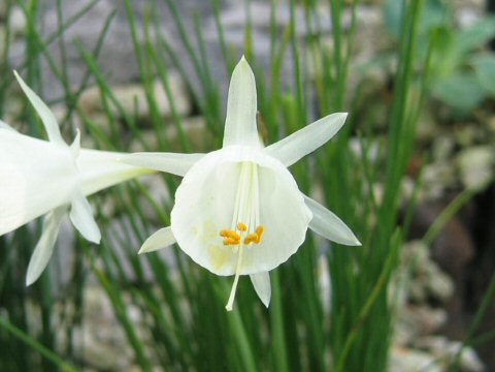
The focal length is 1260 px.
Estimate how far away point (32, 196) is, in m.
0.199
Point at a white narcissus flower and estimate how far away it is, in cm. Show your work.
Location: (244, 195)
Edges: (226, 307), (249, 65)
Size in the image = √((249 - 226)² + (307 - 65)²) = 243 px
Physical size ≈ 3.7 cm
Distance = focal length · physical size / size in the image = 1260 · 3.7 / 243 = 19.2 cm
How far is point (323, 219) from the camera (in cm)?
19.4
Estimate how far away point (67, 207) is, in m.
0.208
